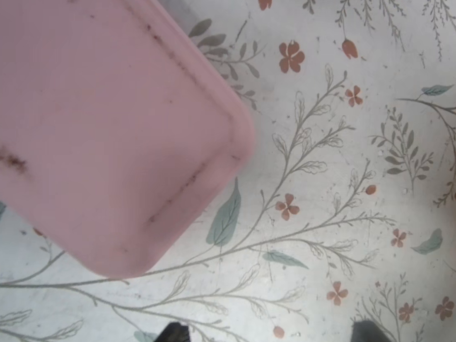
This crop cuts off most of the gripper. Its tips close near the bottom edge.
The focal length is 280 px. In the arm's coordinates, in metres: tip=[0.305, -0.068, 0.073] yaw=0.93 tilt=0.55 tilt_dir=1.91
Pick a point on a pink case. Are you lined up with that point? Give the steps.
Pink case: pixel (34, 61)
Going straight down, the gripper lands at: (231, 274)
Offset right in the image ≈ -0.075 m
Offset up in the image ≈ 0.089 m
Image right, in the arm's axes = (cos(yaw), sin(yaw)) = (cos(0.93), sin(0.93)) = (0.598, 0.802)
Image up, in the arm's axes = (-sin(yaw), cos(yaw)) = (-0.802, 0.598)
Move = offset right · image right + offset up · image up = -0.075 · (0.598, 0.802) + 0.089 · (-0.802, 0.598) = (-0.116, -0.007) m
New position = tip + move = (0.305, -0.068) + (-0.116, -0.007) = (0.189, -0.075) m
Length of the move = √((-0.116)² + (-0.007)²) = 0.116 m
Lined up (within 0.02 m)? 0.116 ≥ 0.02, so no
